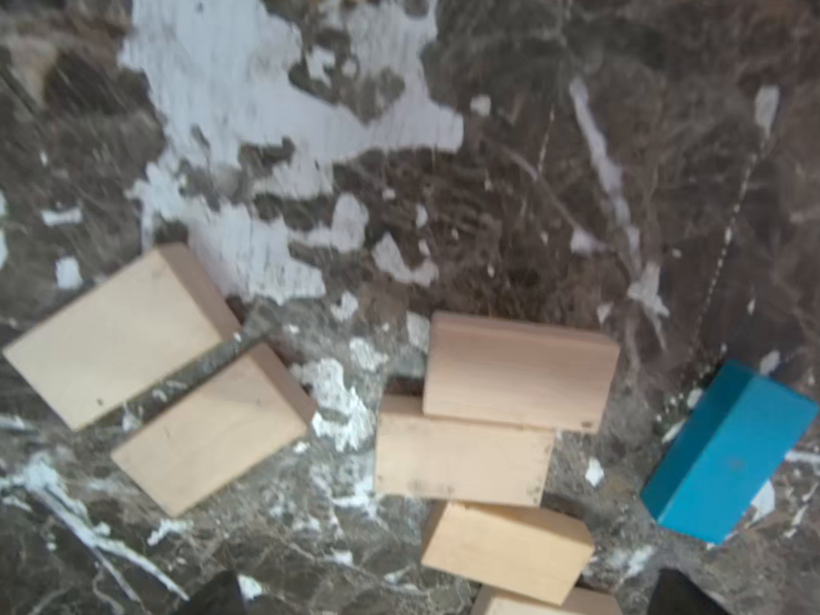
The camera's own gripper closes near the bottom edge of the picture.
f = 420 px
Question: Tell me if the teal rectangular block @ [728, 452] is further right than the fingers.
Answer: Yep

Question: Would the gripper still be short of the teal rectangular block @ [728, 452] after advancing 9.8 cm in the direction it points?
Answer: Nope

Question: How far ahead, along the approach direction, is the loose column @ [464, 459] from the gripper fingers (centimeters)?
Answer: Roughly 5.1 cm.

